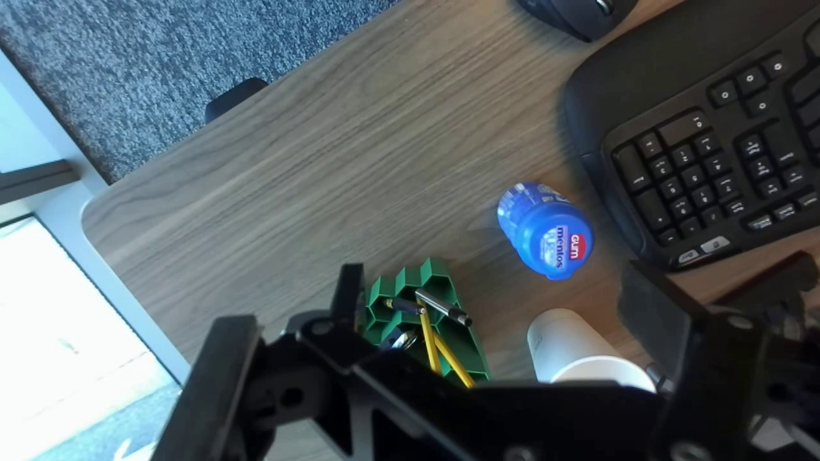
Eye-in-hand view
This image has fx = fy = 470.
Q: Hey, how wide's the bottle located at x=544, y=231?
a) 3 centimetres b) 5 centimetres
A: b
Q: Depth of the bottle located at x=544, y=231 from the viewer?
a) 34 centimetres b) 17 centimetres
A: a
